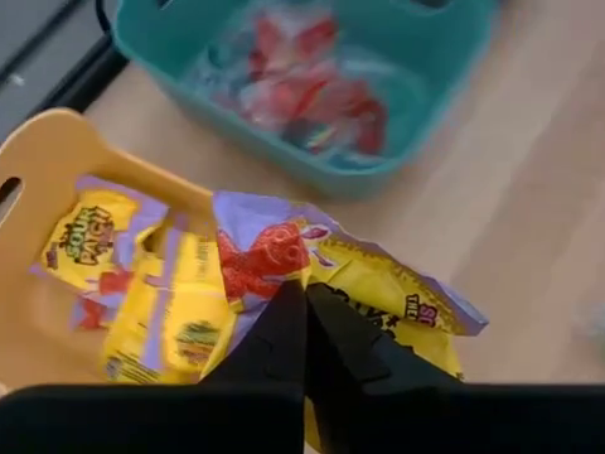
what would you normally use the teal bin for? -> holding or sorting small items
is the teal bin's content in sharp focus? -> no, the stuff in the teal bin looks blurry.
Quick one: how much further out is point (511, 18) than point (232, 138)? -> 0.050 metres.
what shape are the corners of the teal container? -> the corners of the teal container are rounded.
Hey, which is nearer the camera, point (400, 298) or point (59, 46)? -> Point (400, 298).
Which of the two, point (507, 295) or point (398, 308), is further from the camera? -> Point (507, 295).
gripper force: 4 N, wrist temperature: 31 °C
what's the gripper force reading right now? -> the gripper force is reading 4 N.
If I'm looking through this camera, how far away is the yellow candy packet located at (395, 284)? -> 0.113 metres.
